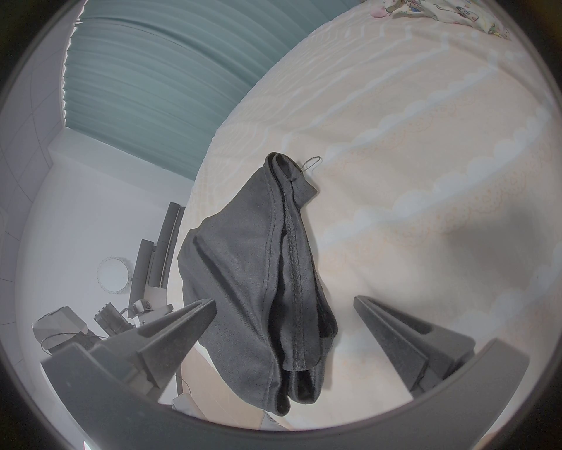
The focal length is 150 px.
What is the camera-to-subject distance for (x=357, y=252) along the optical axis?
3.58 inches

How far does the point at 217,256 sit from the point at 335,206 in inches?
5.86

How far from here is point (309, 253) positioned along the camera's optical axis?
0.115m

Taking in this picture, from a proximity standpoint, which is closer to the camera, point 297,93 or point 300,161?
point 300,161

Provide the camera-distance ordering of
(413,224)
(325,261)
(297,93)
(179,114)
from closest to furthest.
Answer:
(413,224) → (325,261) → (297,93) → (179,114)

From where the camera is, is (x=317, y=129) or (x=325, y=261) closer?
(x=325, y=261)

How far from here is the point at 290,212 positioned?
0.136 m

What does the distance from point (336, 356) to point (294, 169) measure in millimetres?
158

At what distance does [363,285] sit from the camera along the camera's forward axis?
82 mm

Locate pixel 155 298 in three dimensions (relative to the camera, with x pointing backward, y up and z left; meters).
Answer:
(-1.639, -1.027, 1.756)

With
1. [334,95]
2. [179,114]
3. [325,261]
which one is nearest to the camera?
[325,261]

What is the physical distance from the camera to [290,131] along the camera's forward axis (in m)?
0.198

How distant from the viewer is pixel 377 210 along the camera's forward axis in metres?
0.089

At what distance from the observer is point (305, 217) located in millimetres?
134

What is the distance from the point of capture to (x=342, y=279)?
0.093 metres

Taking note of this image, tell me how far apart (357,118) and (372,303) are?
15.9 centimetres

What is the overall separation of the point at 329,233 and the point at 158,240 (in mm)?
2254

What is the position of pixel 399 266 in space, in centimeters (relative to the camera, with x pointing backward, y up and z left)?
(-7.0, -2.3, -6.7)

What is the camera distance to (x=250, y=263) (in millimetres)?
137

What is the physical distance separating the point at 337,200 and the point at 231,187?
0.244 meters

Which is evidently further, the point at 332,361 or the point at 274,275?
the point at 274,275

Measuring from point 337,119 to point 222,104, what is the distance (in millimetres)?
1684

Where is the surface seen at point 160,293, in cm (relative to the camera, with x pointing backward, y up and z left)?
(-170.2, -97.6, 171.4)
